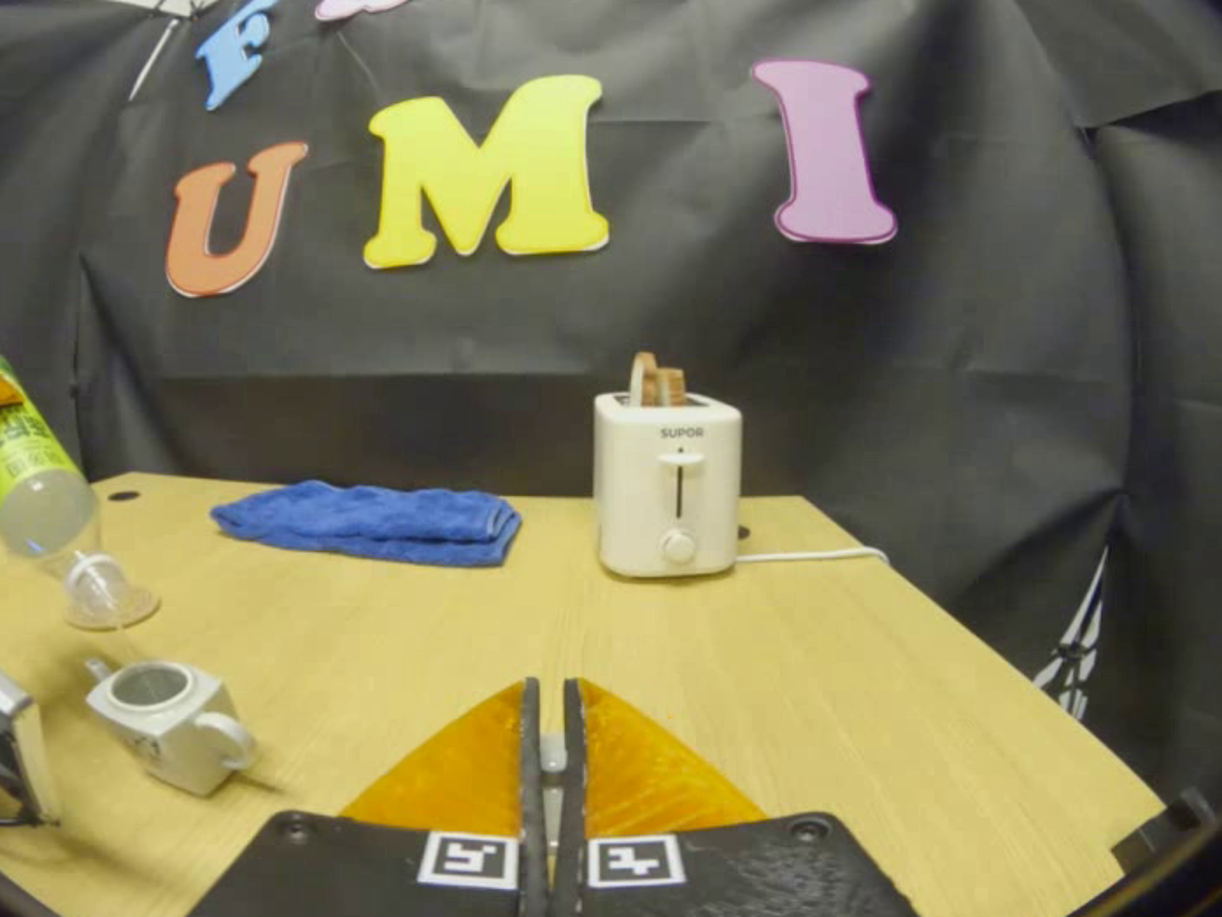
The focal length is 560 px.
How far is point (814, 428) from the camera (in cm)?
66.9
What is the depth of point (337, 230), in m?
0.761
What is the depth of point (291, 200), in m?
0.772
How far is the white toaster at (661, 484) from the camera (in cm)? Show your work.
Actual size ≈ 12.9 cm
Opposite edges: (593, 484), (738, 484)
Size in the image = 738 − 593 = 145 px
Depth = focal length × actual size ÷ size in the image = 560 × 12.9 ÷ 145 = 49.8 cm
